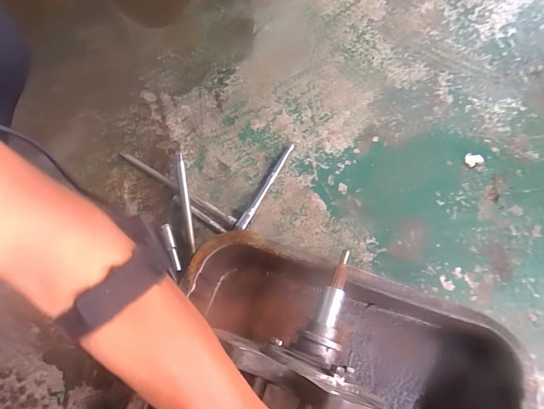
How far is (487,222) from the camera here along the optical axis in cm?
55.5

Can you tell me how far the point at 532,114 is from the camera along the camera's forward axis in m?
0.636

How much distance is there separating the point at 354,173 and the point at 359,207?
0.065 meters

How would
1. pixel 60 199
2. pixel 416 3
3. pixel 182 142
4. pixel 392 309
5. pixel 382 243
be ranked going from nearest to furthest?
pixel 60 199 → pixel 392 309 → pixel 382 243 → pixel 182 142 → pixel 416 3

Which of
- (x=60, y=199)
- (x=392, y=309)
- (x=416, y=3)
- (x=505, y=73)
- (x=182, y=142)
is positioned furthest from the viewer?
(x=416, y=3)

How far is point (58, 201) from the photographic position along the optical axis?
7.53 inches

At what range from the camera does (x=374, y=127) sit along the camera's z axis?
0.626 metres

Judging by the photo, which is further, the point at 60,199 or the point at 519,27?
the point at 519,27

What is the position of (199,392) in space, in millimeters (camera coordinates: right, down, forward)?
(-49, 126, 217)

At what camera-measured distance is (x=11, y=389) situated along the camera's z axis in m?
0.450

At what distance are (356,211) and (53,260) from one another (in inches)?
18.36

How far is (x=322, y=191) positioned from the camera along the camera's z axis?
57.4 cm

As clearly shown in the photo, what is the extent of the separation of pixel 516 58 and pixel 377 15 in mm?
306

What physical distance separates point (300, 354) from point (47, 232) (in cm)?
27.6

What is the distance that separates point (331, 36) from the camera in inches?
27.39

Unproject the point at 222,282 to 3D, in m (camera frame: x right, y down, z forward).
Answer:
(-0.078, 0.123, 0.506)

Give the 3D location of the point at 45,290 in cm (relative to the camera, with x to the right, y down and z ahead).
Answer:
(-13.2, 5.0, 18.8)

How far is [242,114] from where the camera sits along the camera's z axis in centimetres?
62.2

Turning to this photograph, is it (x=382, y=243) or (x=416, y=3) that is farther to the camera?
(x=416, y=3)

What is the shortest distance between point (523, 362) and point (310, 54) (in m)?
0.623

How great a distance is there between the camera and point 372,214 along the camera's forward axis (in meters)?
0.557

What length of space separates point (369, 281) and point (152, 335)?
29.0cm

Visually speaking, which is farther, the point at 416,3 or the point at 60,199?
the point at 416,3
